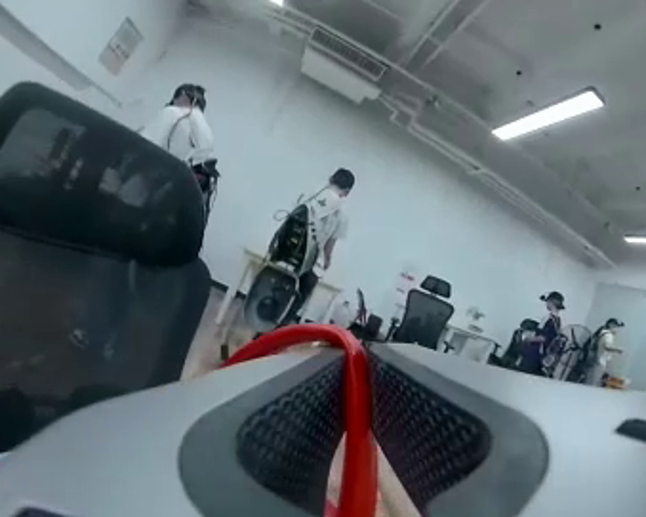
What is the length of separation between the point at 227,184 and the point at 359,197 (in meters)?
1.650

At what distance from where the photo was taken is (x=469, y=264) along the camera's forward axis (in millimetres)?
3964

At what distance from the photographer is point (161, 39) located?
109.23 inches

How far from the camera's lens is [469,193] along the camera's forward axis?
12.605 ft

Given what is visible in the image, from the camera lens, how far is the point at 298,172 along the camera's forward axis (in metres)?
3.462

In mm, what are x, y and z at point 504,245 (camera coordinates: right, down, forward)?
(2839, -126, 4026)

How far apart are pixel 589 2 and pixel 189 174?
307.9cm

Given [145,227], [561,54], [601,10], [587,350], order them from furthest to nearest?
1. [587,350]
2. [561,54]
3. [601,10]
4. [145,227]

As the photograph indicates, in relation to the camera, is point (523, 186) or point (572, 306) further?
point (572, 306)

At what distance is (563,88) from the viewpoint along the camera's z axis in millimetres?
2194

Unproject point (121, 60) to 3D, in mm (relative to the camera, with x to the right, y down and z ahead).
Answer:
(-2356, -2071, 2443)

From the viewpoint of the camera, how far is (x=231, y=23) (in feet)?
9.851

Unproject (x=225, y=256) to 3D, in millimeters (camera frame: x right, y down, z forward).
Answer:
(-1173, -4, 3473)

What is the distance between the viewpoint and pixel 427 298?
2965mm

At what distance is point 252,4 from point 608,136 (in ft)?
15.598

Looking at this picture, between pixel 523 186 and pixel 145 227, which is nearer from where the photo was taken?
pixel 145 227

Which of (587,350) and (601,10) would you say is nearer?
(601,10)

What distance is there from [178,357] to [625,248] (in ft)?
23.041

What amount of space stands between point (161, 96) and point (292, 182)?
2026mm

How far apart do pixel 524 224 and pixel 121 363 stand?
519.9cm

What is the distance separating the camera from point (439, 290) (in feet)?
9.910

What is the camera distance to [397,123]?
10.583 ft

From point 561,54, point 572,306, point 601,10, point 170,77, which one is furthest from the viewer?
point 572,306
